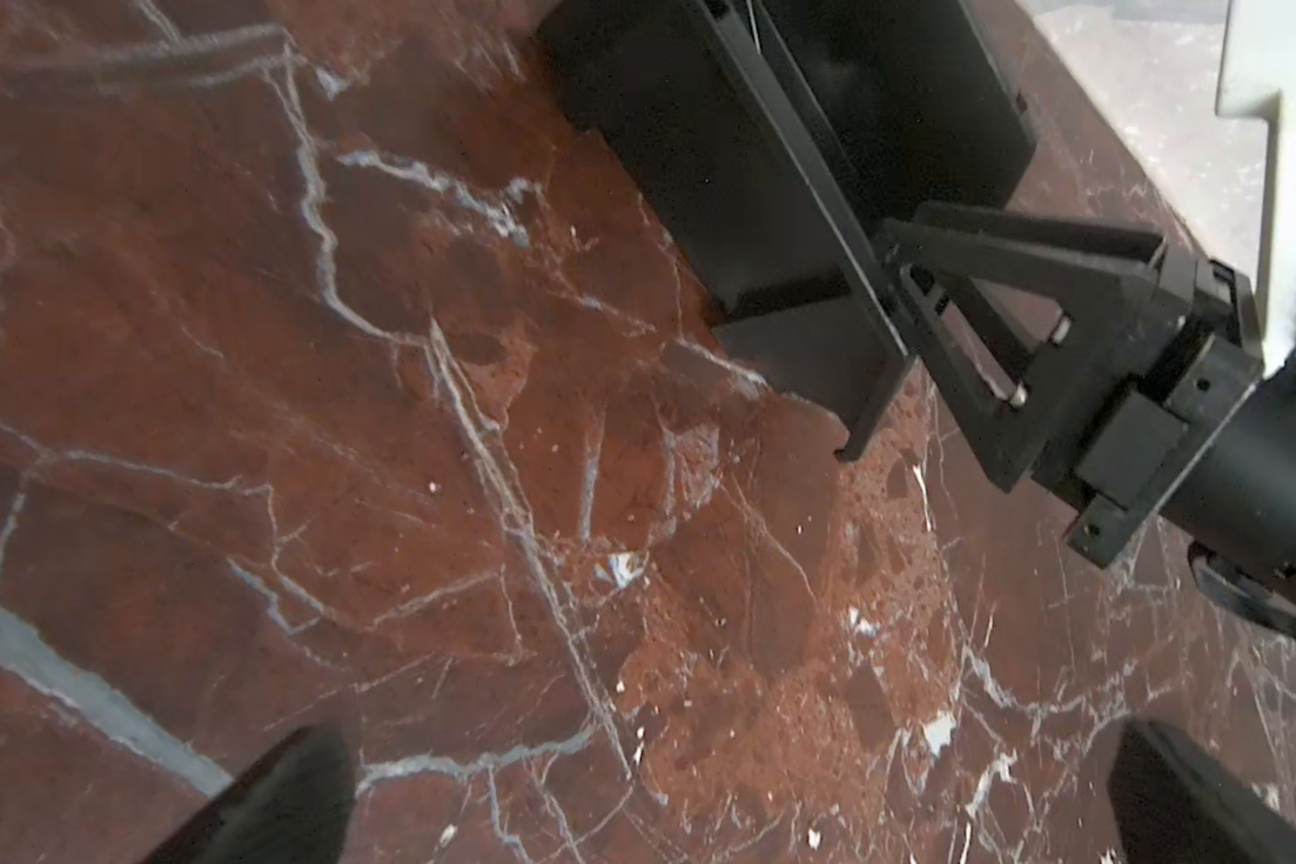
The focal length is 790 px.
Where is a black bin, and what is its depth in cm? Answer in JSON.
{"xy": [792, 142], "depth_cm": 21.3}
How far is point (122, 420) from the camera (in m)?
0.175
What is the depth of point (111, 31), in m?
0.183
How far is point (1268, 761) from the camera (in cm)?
55.0
